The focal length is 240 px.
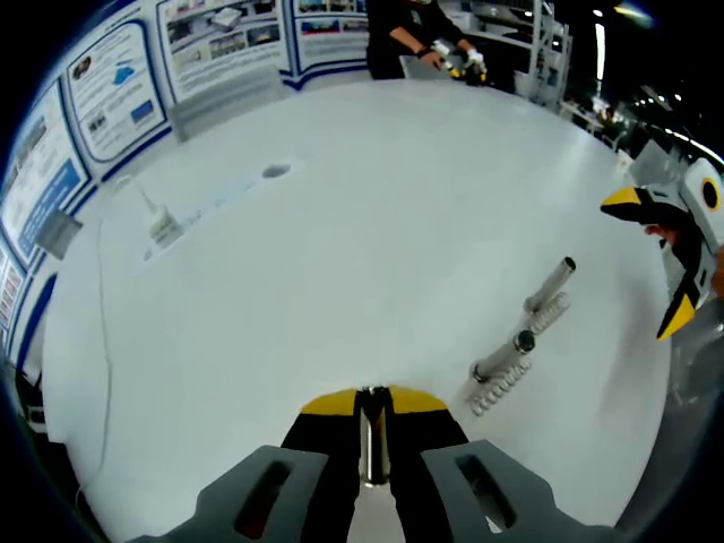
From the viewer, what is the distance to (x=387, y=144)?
1.086 feet

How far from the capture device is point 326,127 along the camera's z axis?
396 millimetres

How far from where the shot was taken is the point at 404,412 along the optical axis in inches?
3.13

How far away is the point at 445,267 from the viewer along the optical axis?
0.617ft

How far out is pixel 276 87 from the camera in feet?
2.065

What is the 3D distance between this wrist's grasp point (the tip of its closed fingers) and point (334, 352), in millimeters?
44

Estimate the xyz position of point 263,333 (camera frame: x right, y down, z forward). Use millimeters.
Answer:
(-75, 41, 160)

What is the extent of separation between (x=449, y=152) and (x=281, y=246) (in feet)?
0.927

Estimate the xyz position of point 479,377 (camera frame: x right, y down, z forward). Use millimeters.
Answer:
(71, 63, 130)

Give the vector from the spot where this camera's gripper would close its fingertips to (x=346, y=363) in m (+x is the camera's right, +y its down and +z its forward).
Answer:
(-0.016, -0.003, 0.031)

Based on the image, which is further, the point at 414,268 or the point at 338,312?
the point at 414,268

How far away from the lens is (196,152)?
422mm

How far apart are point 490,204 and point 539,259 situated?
8.6 centimetres

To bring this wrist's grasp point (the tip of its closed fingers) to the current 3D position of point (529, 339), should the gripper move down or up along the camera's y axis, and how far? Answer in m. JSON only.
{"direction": "up", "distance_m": 0.029}

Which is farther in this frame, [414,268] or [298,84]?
[298,84]

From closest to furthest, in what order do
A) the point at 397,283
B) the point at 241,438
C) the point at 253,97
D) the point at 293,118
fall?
the point at 241,438 → the point at 397,283 → the point at 293,118 → the point at 253,97

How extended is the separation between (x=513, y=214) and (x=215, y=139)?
0.663 meters

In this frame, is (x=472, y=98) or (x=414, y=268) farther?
(x=472, y=98)

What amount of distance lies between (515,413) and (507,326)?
66 mm

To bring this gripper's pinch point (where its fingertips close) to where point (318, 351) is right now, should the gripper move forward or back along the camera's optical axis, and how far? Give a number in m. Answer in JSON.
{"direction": "forward", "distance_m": 0.037}

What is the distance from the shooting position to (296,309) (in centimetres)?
17.1

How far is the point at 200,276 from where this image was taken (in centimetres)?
19.2

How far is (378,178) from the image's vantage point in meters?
0.268

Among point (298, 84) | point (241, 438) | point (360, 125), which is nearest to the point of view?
point (241, 438)

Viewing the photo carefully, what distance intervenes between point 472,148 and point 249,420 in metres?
0.448

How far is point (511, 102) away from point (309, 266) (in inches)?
47.51

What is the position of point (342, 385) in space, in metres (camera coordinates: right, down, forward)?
(-0.015, 0.067, 0.138)
